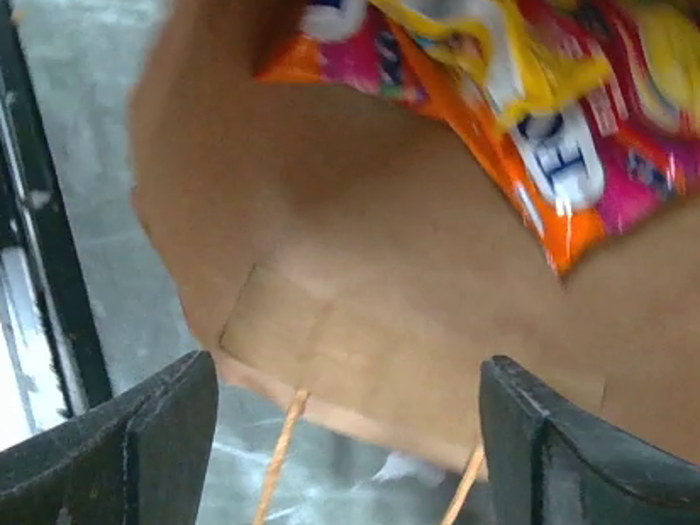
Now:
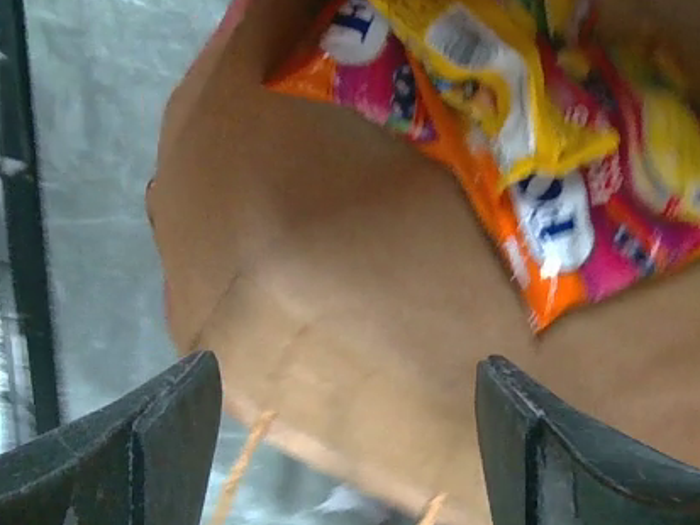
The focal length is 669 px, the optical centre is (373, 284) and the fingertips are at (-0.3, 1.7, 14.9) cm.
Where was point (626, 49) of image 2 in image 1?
out of view
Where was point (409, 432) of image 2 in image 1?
[443, 392]
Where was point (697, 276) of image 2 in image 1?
out of view
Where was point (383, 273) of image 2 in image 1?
[398, 240]
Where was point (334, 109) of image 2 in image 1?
[325, 88]
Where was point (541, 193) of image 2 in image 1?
[541, 133]
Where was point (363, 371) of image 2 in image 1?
[391, 339]
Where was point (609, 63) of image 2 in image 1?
out of view
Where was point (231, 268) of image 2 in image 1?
[247, 260]
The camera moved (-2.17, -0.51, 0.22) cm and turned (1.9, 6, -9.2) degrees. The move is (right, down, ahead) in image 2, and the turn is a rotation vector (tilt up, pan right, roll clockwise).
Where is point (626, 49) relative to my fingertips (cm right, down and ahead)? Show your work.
Match in image 1: out of view, so can't triangulate
Estimated depth ≈ 33.1 cm
Right of the camera = (x - centre x) * depth / focal length = (626 - 373) * 33.1 / 669 = 12.5 cm
Down from the camera = (y - centre y) * depth / focal length = (49 - 284) * 33.1 / 669 = -11.6 cm
Offset = (right, down, depth) - fingertips = (12.5, -11.6, 33.1) - (-0.3, 1.7, 14.9) = (12.8, -13.3, 18.2) cm
Would the fingertips close on that exact spot? no
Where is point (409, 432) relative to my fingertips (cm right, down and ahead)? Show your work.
Match in image 1: (443, 392)
Lens distortion: small
Without the rotation = (443, 392) rotated by (-1.9, -6, 9.2) degrees = (353, 419)
Parallax in x = 353 - 409 = -56 px
Pixels from centre = 353 - 373 = -20 px
Depth = (focal length * move right - pixels from centre * move ahead) / parallax = (669 * (-2.17) - (-20) * 0.22) / (-56) = (-1451.73 - (-4.4)) / (-56) = -1447.33 / (-56) = 25.8 cm
Right of the camera = (x - centre x) * depth / focal length = (409 - 373) * 25.8 / 669 = 1.4 cm
Down from the camera = (y - centre y) * depth / focal length = (432 - 284) * 25.8 / 669 = 5.7 cm
Offset = (right, down, depth) - fingertips = (1.4, 5.7, 25.8) - (-0.3, 1.7, 14.9) = (1.7, 4.0, 10.9) cm
Would the fingertips close on that exact spot? no
